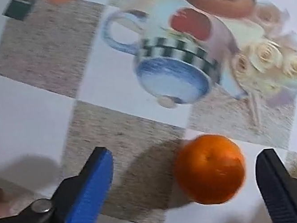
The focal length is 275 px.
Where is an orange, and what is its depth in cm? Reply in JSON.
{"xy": [209, 169], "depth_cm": 12.3}
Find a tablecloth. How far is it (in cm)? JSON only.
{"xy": [34, 77], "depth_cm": 15.0}
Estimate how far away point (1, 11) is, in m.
0.155
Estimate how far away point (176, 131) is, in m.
0.154
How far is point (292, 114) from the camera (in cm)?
16.4
